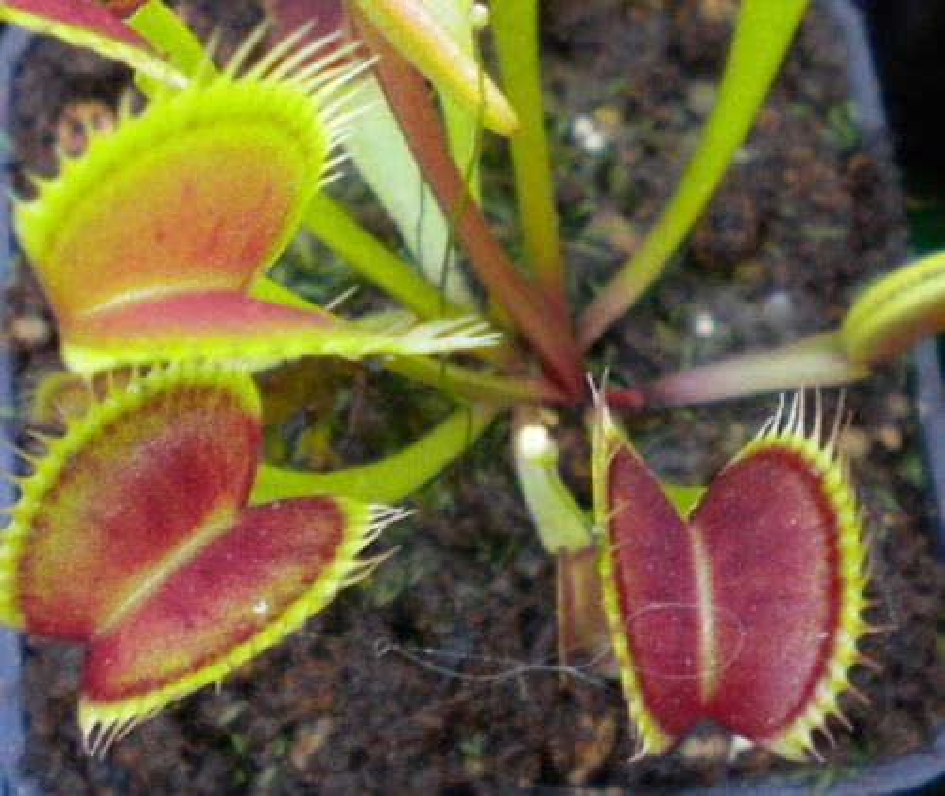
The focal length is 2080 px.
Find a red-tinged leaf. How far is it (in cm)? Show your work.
Location: (240, 333)
Opposite edges: (63, 333), (494, 337)
Size in pixels = √((494 - 63)² + (337 - 333)²) = 431 px
Physical size ≈ 2.9 cm
Depth = focal length · physical size / size in pixels = 2080 · 2.9 / 431 = 14.0 cm
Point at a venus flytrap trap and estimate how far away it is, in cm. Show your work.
Location: (734, 587)
Opposite edges: (738, 734), (783, 405)
Size in pixels = √((783 - 738)² + (734 - 405)²) = 332 px
Physical size ≈ 2.8 cm
Depth = focal length · physical size / size in pixels = 2080 · 2.8 / 332 = 17.5 cm
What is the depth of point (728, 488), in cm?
17.8
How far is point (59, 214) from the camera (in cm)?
14.2
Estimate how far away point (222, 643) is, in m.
0.163
